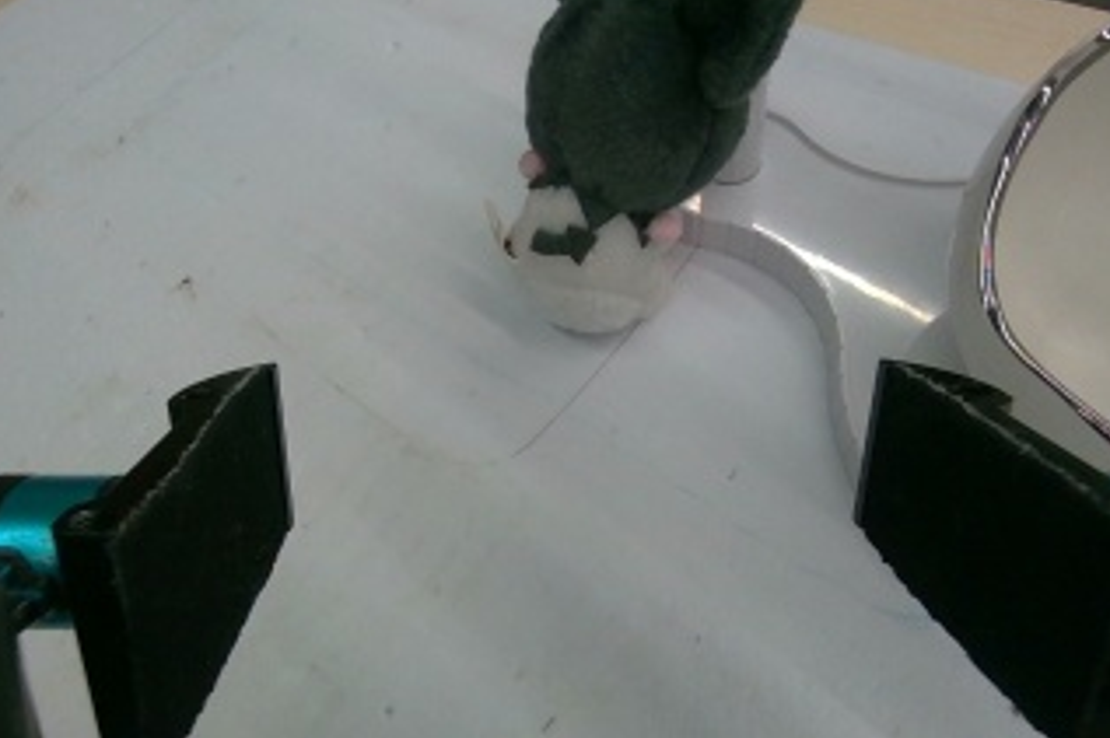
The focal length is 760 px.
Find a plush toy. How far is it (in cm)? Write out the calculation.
Position in the image: (667, 29)
Opposite edges: (533, 65), (725, 158)
Size in the image = sqrt((725 - 533)^2 + (158 - 65)^2) = 213 px
Actual size ≈ 5.7 cm
Depth = focal length * actual size / size in the image = 760 * 5.7 / 213 = 20.3 cm
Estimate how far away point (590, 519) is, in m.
0.225
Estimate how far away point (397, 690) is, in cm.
21.1
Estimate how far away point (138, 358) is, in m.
0.293
